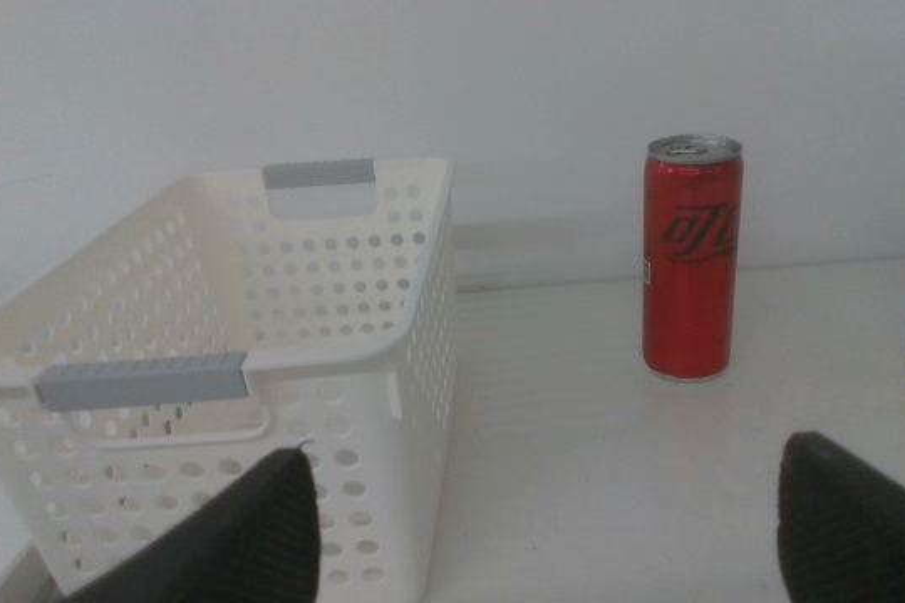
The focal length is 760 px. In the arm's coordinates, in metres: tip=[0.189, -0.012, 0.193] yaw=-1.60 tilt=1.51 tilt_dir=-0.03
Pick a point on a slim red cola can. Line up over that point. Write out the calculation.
Slim red cola can: pixel (691, 258)
Where the gripper would land: below the image
Offset right in the image ≈ 0.089 m
Offset up in the image ≈ 0.310 m
Image right, in the arm's axes = (cos(yaw), sin(yaw)) = (cos(-1.60), sin(-1.60)) = (-0.029, -1.000)
Image up, in the arm's axes = (-sin(yaw), cos(yaw)) = (1.000, -0.029)
Move = offset right × image right + offset up × image up = 0.089 × (-0.029, -1.000) + 0.310 × (1.000, -0.029) = (0.307, -0.098) m
New position = tip + move = (0.189, -0.012) + (0.307, -0.098) = (0.496, -0.110) m
Length of the move = √(0.307² + (-0.098)²) = 0.322 m
Lined up already (within 0.02 m)? 0.322 ≥ 0.02, so no
